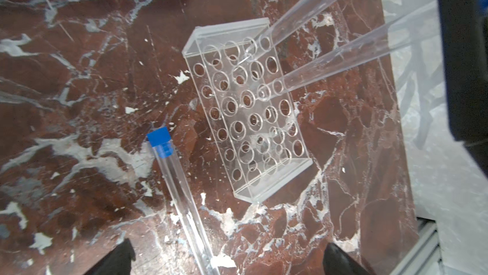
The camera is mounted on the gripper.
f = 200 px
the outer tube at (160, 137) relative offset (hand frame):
0.047 metres left; 0.025 metres up; 0.072 metres forward
